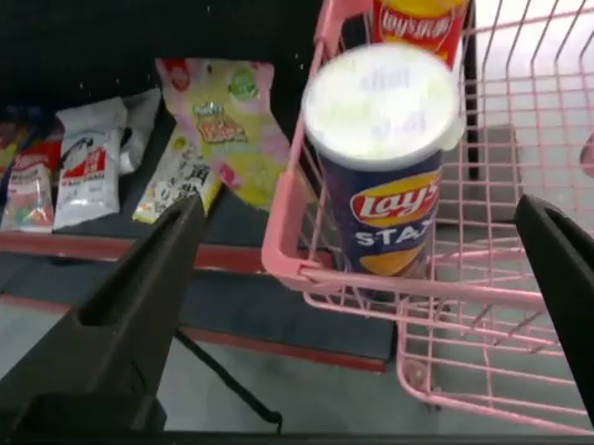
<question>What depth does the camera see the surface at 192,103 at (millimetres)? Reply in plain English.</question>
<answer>The surface at 192,103 appears at a camera distance of 486 mm.</answer>
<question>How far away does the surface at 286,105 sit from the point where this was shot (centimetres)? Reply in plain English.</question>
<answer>In camera coordinates, the surface at 286,105 has a depth of 44.0 cm.</answer>
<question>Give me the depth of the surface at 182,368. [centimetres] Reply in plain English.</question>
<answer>Measured from the camera, the surface at 182,368 is 107.2 cm away.</answer>
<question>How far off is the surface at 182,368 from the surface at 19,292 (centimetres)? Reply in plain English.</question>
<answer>The vector from the surface at 19,292 to the surface at 182,368 has a length of 61.5 cm.</answer>
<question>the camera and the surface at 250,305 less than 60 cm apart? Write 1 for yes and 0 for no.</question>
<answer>0</answer>
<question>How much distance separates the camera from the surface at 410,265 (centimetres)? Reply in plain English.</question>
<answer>From where the picture was taken, the surface at 410,265 is about 27.8 cm away.</answer>
